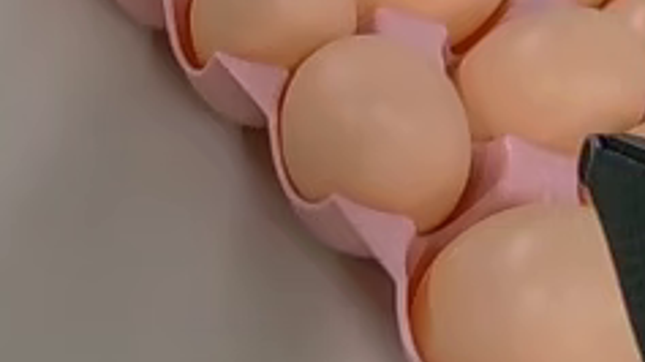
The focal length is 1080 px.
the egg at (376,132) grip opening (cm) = 4
